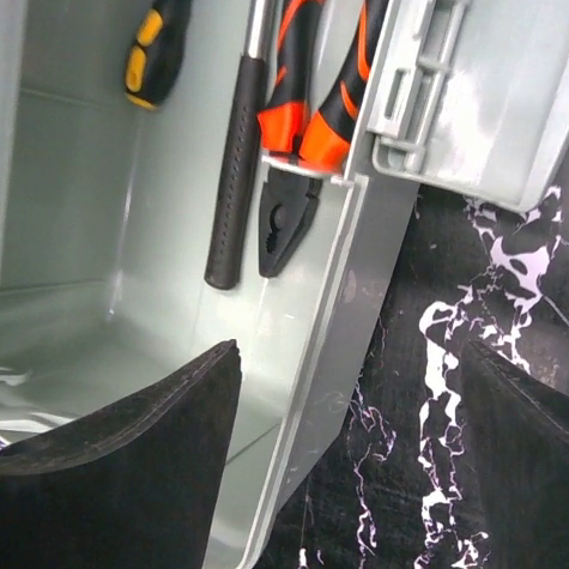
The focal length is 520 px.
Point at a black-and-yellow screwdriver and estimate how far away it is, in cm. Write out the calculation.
Location: (158, 42)
Edge pixels: (131, 45), (184, 54)
Span in the image = sqrt((184 - 131)^2 + (54 - 45)^2) = 54 px
Actual span ≈ 2.8 cm
Distance = focal length * actual span / span in the image = 520 * 2.8 / 54 = 27.0 cm
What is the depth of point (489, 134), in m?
0.16
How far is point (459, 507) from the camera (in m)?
0.28
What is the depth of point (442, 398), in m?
0.27
